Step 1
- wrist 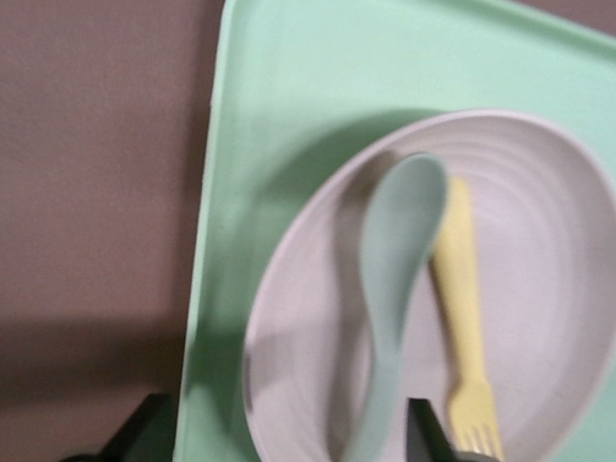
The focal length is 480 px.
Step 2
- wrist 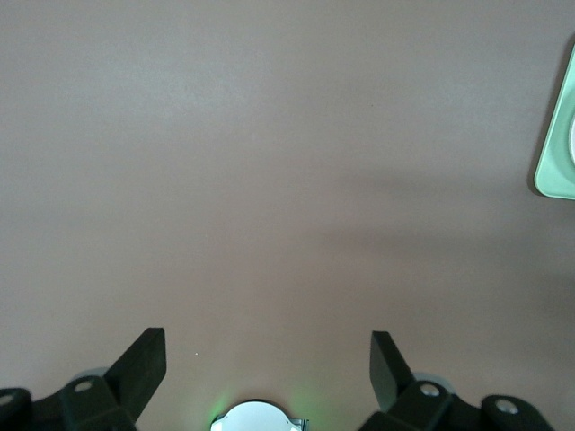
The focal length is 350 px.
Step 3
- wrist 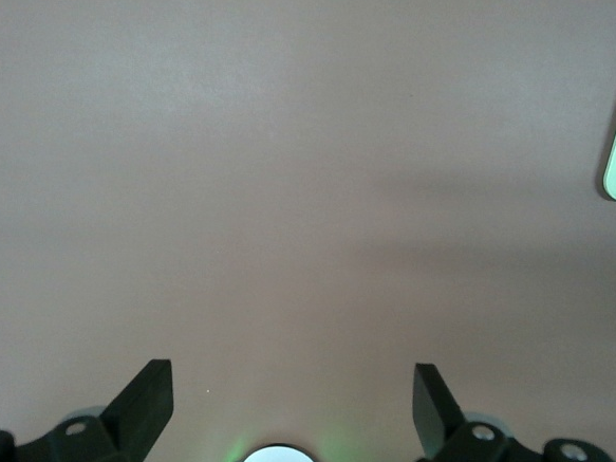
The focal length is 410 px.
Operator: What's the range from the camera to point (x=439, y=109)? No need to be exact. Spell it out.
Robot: fifty-six centimetres
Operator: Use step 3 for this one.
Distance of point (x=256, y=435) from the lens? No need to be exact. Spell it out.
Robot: seventy centimetres
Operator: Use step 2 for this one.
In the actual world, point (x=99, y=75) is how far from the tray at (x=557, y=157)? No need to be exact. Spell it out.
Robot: seventy-six centimetres
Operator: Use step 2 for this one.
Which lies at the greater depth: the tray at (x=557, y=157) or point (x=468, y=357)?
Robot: point (x=468, y=357)
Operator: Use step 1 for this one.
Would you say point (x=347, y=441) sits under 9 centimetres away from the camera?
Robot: nope
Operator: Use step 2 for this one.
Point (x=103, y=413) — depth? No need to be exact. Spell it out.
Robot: nine centimetres
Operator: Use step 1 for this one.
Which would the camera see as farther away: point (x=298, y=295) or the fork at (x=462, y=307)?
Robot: the fork at (x=462, y=307)
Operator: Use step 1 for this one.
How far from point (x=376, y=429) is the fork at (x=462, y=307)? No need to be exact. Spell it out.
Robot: seven centimetres
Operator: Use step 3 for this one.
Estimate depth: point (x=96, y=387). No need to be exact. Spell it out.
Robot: sixty-nine centimetres
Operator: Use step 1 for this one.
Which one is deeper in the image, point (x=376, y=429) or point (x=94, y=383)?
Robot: point (x=376, y=429)
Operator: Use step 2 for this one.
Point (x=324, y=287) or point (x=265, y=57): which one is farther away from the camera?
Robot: point (x=324, y=287)
